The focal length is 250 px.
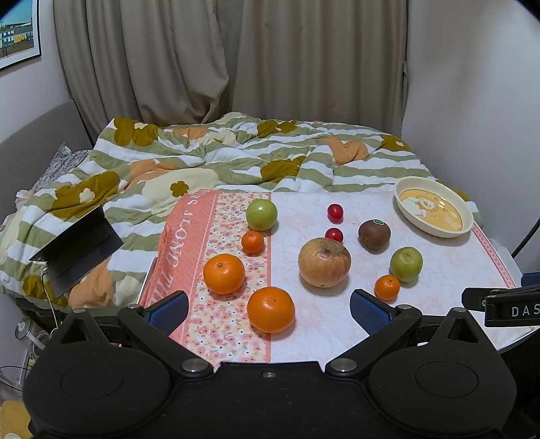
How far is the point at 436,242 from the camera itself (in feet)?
1.35

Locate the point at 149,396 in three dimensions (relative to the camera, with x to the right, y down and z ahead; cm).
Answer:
(-2.8, 3.7, 4.5)

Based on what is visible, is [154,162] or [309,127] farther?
[309,127]

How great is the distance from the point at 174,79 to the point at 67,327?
1521 millimetres

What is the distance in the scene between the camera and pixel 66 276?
606 millimetres

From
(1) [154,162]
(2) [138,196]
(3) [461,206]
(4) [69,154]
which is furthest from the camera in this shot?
(4) [69,154]

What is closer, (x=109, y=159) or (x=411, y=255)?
(x=411, y=255)

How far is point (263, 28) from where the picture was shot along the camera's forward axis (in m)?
1.08

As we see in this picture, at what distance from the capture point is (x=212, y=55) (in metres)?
1.09

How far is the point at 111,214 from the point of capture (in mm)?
791

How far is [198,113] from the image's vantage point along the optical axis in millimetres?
1371

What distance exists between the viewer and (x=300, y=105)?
144.6 centimetres

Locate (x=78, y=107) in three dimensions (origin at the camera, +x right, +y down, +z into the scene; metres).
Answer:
(-1.266, -0.843, 1.136)

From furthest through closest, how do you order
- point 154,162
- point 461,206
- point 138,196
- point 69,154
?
point 69,154, point 154,162, point 138,196, point 461,206

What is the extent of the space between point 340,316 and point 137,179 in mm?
900

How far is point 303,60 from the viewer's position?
48.32 inches

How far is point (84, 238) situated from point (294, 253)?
2.395 ft

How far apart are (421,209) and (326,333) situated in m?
0.36

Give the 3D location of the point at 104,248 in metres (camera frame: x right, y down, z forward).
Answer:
(-0.531, 0.043, 0.685)

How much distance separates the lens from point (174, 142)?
104.6cm

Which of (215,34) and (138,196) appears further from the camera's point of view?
(215,34)

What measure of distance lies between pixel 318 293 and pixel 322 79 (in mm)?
1421

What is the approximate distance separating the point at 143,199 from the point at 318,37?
4.138ft
